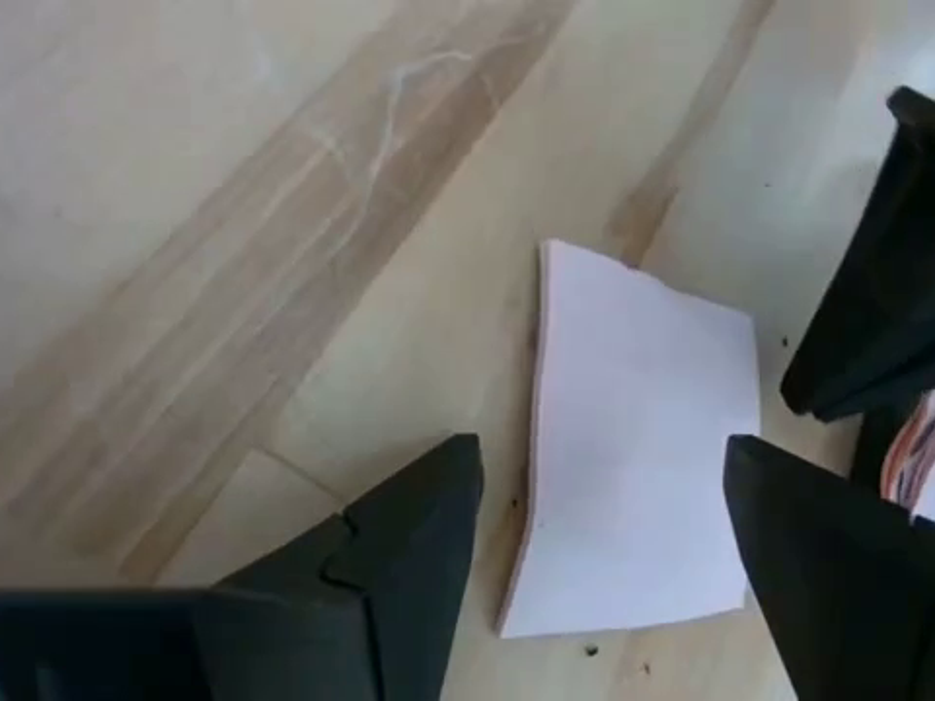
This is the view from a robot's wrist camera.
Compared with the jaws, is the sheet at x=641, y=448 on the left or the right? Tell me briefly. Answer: Going by the photo, right.
